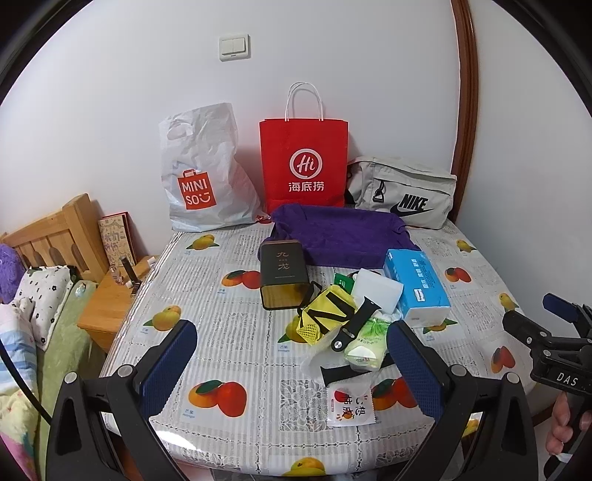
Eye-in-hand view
Find the depth of the spot at 265,154.
Around 53.8 centimeters.

The spot at 468,214 and the spot at 231,418: which of them is farther from the lens?
Looks like the spot at 468,214.

Tell me the distance between the camera and the spot at 166,165.
Approximately 45.8 centimeters.

Let me know the depth of the spot at 161,216.
It's about 72.7 centimeters away.

